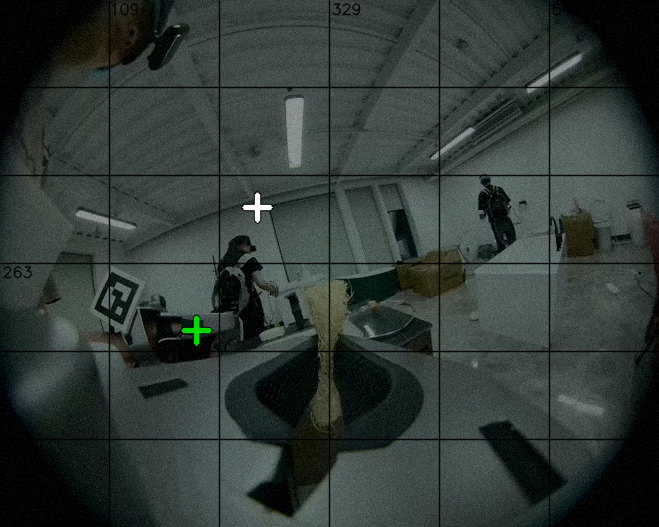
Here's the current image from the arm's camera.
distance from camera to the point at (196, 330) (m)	0.14
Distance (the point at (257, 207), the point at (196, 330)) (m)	3.53
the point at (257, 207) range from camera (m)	3.14
